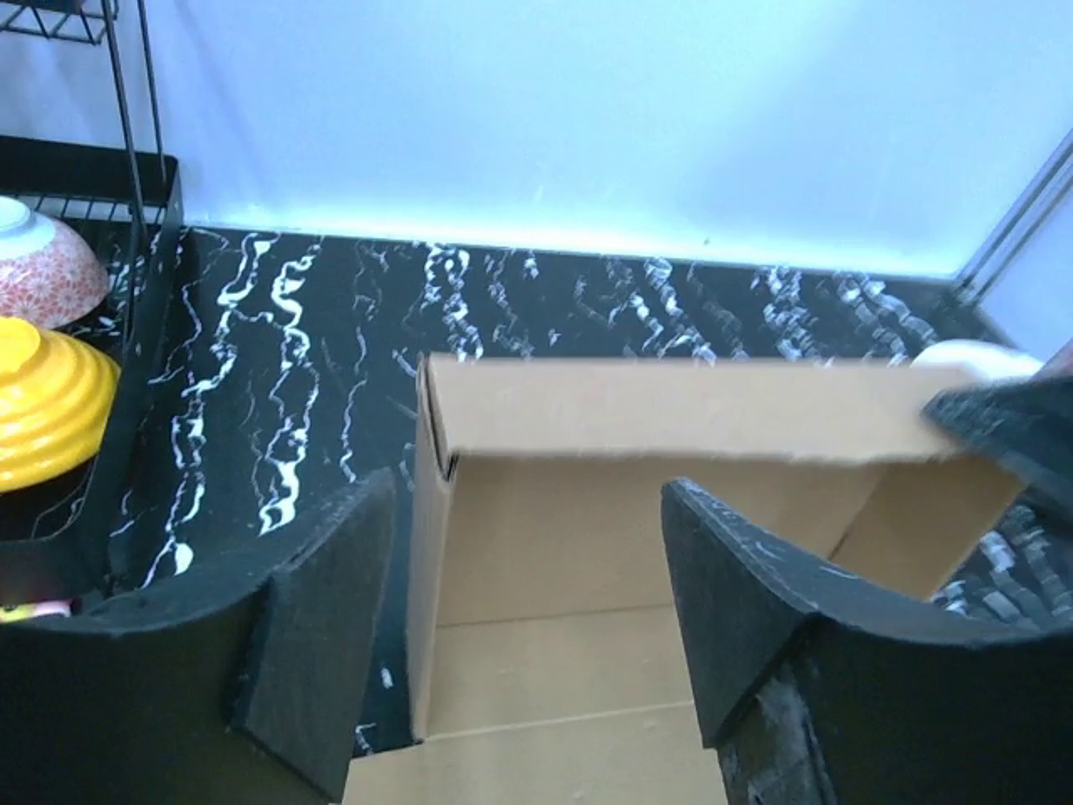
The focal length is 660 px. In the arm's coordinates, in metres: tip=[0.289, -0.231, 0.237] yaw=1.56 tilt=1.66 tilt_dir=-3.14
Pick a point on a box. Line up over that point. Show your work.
Box: pixel (549, 680)
Where the gripper would land: (446, 788)
Error right in the picture ~ 0.048 m
Error up in the picture ~ 0.055 m
Picture right, in the arm's axes = (cos(yaw), sin(yaw)) = (cos(1.56), sin(1.56)) = (0.011, 1.000)
Picture up, in the arm's axes = (-sin(yaw), cos(yaw)) = (-1.000, 0.011)
Move = error right * picture right + error up * picture up = 0.048 * (0.011, 1.000) + 0.055 * (-1.000, 0.011) = (-0.054, 0.049) m
Target = tip + move = (0.289, -0.231) + (-0.054, 0.049) = (0.235, -0.182) m
Distance to move = sqrt((-0.054)**2 + 0.049**2) = 0.073 m
Lined up to begin with (within 0.02 m)? 0.073 >= 0.02, so no
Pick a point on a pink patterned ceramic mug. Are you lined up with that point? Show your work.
Pink patterned ceramic mug: pixel (54, 280)
Where the gripper would land: (446, 788)
Error right in the picture ~ -0.290 m
Error up in the picture ~ 0.268 m
Picture right, in the arm's axes = (cos(yaw), sin(yaw)) = (cos(1.56), sin(1.56)) = (0.011, 1.000)
Picture up, in the arm's axes = (-sin(yaw), cos(yaw)) = (-1.000, 0.011)
Move = error right * picture right + error up * picture up = -0.290 * (0.011, 1.000) + 0.268 * (-1.000, 0.011) = (-0.271, -0.287) m
Target = tip + move = (0.289, -0.231) + (-0.271, -0.287) = (0.018, -0.518) m
Distance to move = sqrt((-0.271)**2 + (-0.287)**2) = 0.395 m
Lined up (within 0.02 m)? 0.395 >= 0.02, so no
